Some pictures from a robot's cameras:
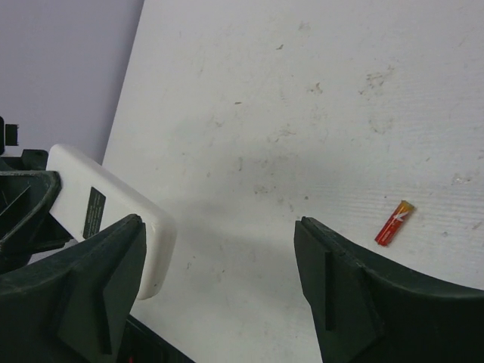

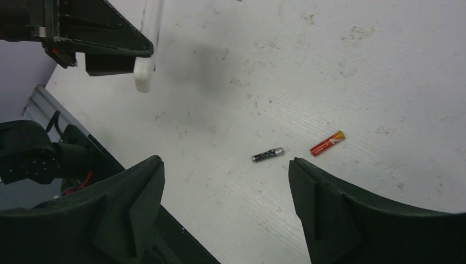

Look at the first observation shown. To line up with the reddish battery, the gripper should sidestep right.
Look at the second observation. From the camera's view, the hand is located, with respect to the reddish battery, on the left.
